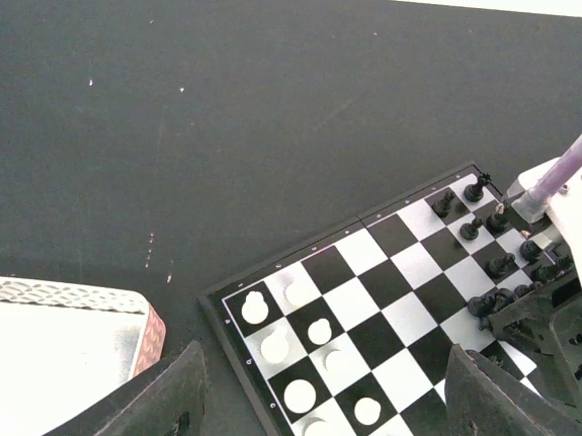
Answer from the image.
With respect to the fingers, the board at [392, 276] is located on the right.
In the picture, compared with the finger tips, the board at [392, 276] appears higher.
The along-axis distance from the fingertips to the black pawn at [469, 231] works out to 229 mm.
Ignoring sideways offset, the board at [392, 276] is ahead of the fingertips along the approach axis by 193 mm.
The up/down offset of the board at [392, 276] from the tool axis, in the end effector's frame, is 92 mm down.
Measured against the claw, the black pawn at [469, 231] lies right.
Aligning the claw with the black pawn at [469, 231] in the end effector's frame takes 116 mm right and 70 mm down.
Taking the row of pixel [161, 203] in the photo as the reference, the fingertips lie below it.
